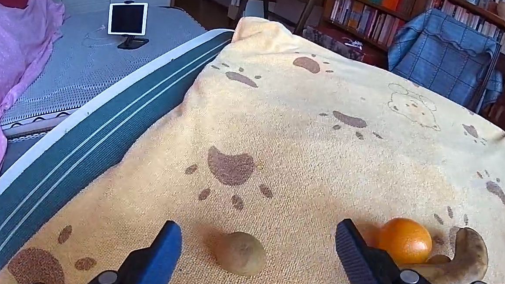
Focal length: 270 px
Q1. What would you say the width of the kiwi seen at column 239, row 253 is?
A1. 2.7 cm

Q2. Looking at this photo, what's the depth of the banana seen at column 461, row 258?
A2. 13.4 cm

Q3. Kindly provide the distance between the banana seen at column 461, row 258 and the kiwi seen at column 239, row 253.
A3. 15.0 cm

